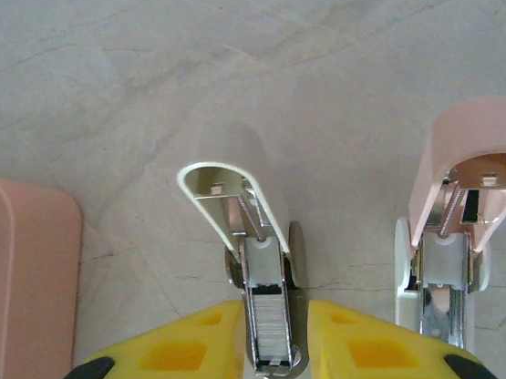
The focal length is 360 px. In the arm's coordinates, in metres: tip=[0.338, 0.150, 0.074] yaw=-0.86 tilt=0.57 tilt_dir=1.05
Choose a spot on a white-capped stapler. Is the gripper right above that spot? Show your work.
White-capped stapler: pixel (228, 179)
Going straight down, the gripper lands at: (299, 283)
Gap right in the picture ≈ -0.012 m
Gap up in the picture ≈ 0.037 m
Picture right, in the arm's axes = (cos(yaw), sin(yaw)) = (cos(-0.86), sin(-0.86)) = (0.652, -0.758)
Picture up, in the arm's axes = (-sin(yaw), cos(yaw)) = (0.758, 0.652)
Move = gap right · picture right + gap up · picture up = -0.012 · (0.652, -0.758) + 0.037 · (0.758, 0.652) = (0.020, 0.033) m
Target = tip + move = (0.338, 0.150) + (0.020, 0.033) = (0.358, 0.183) m
Distance to move = √(0.020² + 0.033²) = 0.039 m
Lined up (within 0.02 m)? 0.039 ≥ 0.02, so no
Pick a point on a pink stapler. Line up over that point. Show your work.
Pink stapler: pixel (480, 164)
Going straight down, the gripper lands at: (299, 283)
Gap right in the picture ≈ 0.048 m
Gap up in the picture ≈ 0.038 m
Picture right, in the arm's axes = (cos(yaw), sin(yaw)) = (cos(-0.86), sin(-0.86)) = (0.652, -0.758)
Picture up, in the arm's axes = (-sin(yaw), cos(yaw)) = (0.758, 0.652)
Move = gap right · picture right + gap up · picture up = 0.048 · (0.652, -0.758) + 0.038 · (0.758, 0.652) = (0.060, -0.012) m
Target = tip + move = (0.338, 0.150) + (0.060, -0.012) = (0.398, 0.138) m
Distance to move = √(0.060² + (-0.012)²) = 0.061 m
Lined up before moving (within 0.02 m)? 0.061 ≥ 0.02, so no
